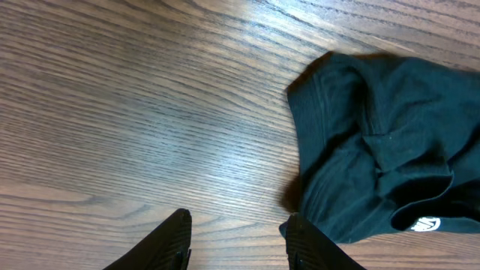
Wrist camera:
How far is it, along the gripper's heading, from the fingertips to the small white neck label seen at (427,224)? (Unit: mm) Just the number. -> 84
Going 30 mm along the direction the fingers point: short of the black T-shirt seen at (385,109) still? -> Yes.
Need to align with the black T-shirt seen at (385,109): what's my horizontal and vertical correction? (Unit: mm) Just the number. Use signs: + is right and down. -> [82, -25]
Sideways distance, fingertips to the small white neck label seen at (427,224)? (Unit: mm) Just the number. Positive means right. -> 164
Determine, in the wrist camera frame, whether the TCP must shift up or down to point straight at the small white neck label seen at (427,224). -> down
